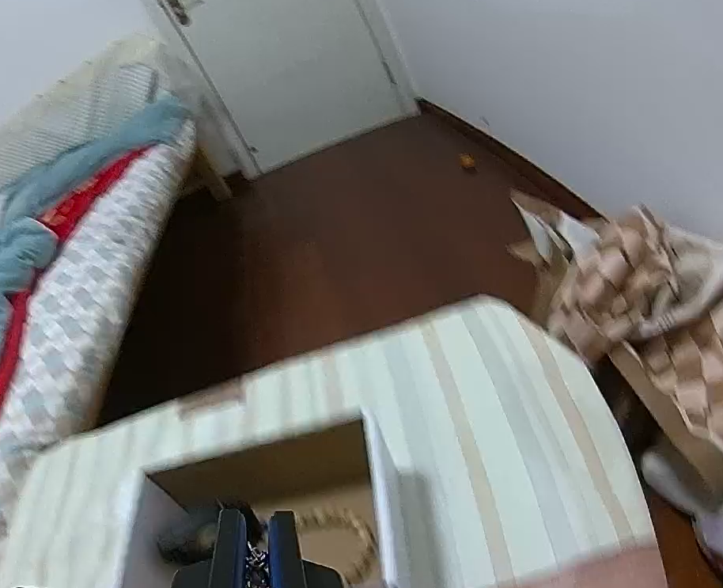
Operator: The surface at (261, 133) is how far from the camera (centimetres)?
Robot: I'd say 223.0 cm.
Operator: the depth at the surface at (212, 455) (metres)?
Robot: About 0.305 m.
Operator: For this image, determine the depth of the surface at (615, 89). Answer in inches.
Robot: Approximately 32.8 in.
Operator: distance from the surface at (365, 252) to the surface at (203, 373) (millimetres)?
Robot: Looks like 586 mm.
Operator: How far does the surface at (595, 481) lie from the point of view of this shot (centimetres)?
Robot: 28.1 cm, roughly.
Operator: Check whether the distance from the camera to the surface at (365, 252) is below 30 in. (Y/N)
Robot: N
